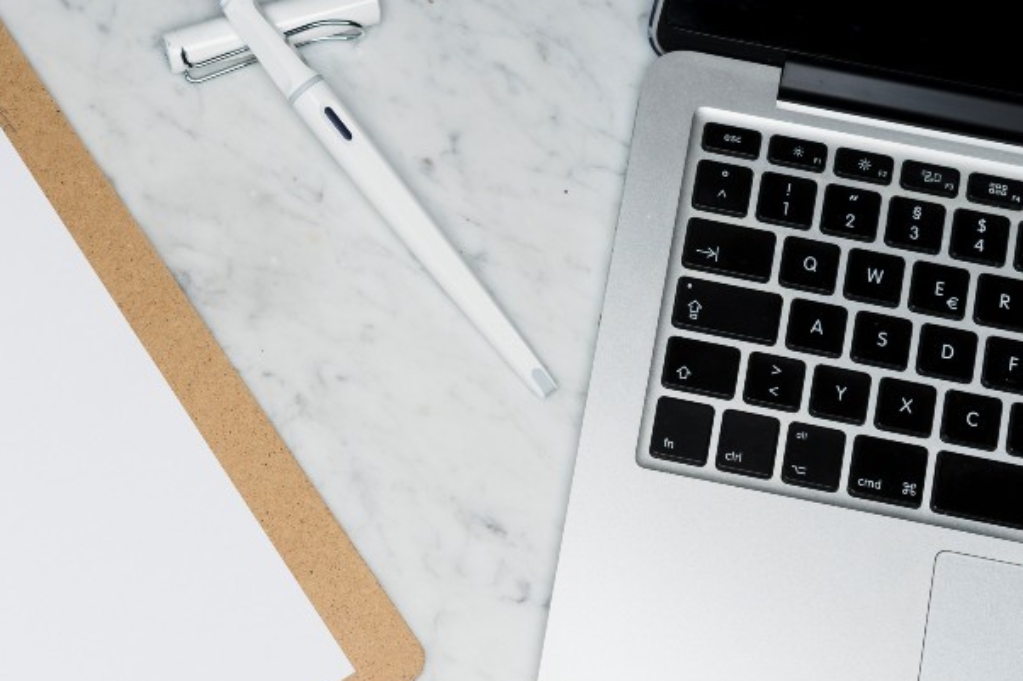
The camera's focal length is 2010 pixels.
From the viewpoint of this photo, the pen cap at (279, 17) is 0.587m away.
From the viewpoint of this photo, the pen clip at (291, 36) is 0.590m away.
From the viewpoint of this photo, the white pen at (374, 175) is 0.580m away.
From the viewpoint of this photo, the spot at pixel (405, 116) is 0.594m away.
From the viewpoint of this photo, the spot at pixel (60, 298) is 0.578m away.
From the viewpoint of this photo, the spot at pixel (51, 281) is 0.579m away.
